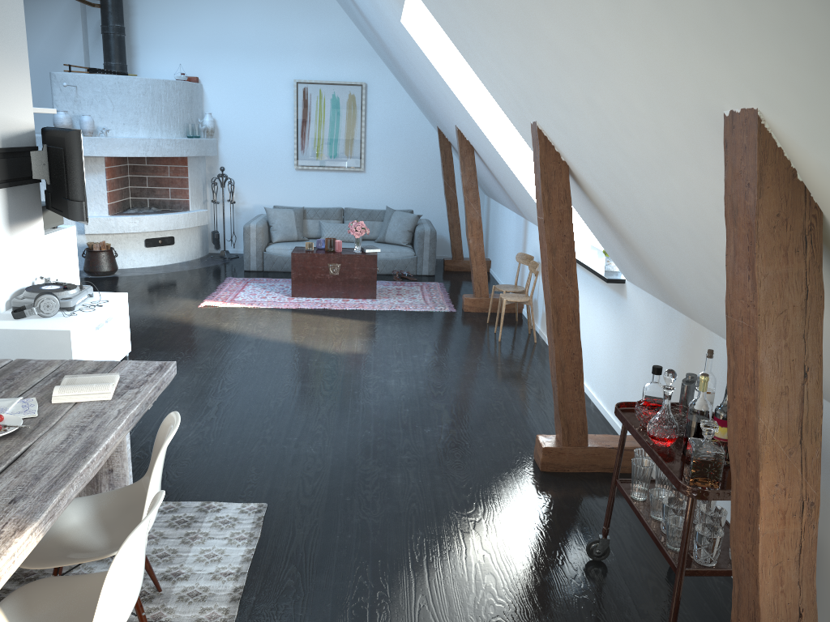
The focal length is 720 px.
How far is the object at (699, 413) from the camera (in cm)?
253.7
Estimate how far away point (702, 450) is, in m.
2.285
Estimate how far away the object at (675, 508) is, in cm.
262.7
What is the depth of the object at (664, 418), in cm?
261.5
